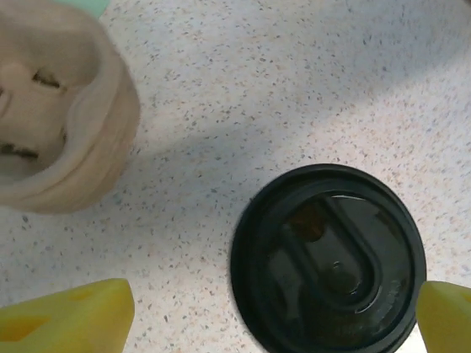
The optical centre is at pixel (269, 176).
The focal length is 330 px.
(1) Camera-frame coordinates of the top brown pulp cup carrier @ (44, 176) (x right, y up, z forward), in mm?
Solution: (-105, 0, 151)
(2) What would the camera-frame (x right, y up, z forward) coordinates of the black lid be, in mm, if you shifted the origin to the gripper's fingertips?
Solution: (23, -4, 41)
